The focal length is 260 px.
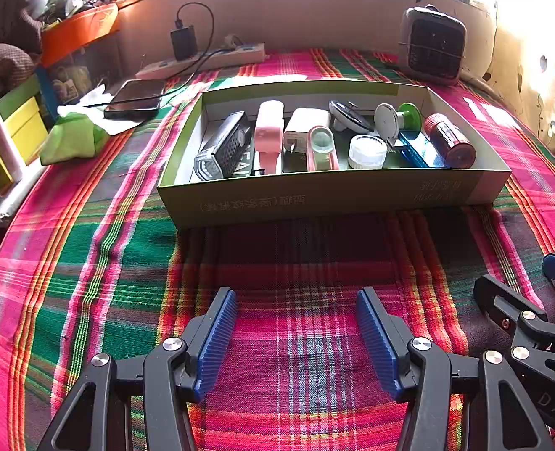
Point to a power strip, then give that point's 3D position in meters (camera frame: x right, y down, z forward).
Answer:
[238,56], at (-0.075, -0.303, 0.393)

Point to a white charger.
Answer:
(305, 127)

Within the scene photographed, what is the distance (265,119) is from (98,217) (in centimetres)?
15.4

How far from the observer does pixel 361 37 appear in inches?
17.57

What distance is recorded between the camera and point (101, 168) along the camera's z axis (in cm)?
22.2

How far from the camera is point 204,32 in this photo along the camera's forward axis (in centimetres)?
45.0

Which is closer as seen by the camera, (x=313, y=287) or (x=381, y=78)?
(x=313, y=287)

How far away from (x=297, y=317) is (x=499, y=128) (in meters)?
0.375

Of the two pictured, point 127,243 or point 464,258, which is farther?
point 127,243

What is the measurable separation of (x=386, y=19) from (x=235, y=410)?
67.3 cm

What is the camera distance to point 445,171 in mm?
130

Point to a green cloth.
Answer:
(72, 141)

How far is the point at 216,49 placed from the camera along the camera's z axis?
0.410 meters

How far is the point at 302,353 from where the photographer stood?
108 mm

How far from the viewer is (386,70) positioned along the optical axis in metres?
0.369

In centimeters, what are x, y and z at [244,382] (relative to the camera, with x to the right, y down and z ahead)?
(-1.6, 7.1, 10.1)

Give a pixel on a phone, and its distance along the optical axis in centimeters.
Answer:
[136, 97], 28.9 centimeters

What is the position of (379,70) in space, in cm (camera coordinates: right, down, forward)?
(17.2, -27.1, 36.7)

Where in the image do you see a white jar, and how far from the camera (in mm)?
(366, 152), 169 mm

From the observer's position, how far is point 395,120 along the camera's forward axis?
0.184 metres

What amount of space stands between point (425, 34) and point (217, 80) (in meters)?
0.344

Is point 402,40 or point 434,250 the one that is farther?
point 402,40

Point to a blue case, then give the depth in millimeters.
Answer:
(419, 150), 176 millimeters
